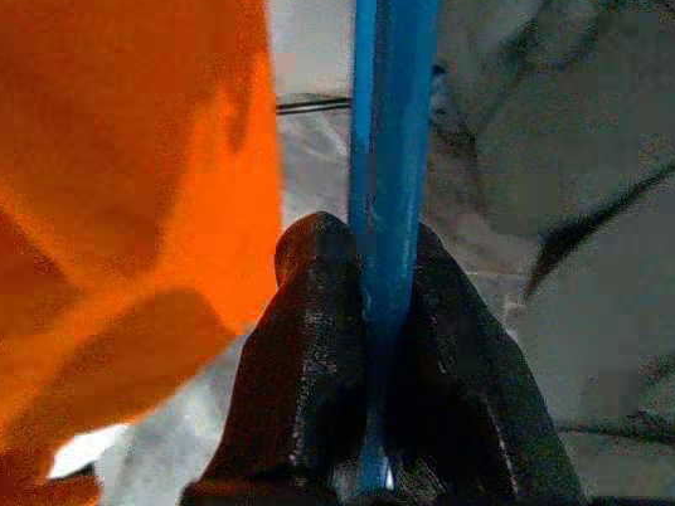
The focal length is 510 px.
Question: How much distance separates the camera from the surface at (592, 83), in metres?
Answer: 0.492 metres

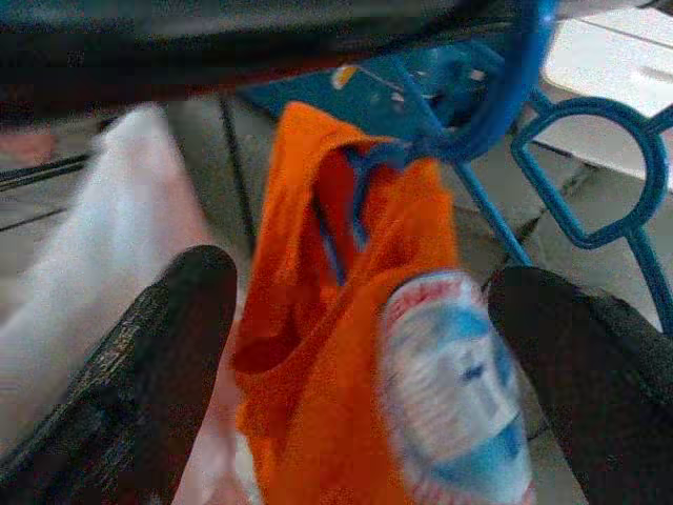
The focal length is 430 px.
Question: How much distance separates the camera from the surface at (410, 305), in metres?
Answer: 0.139 metres

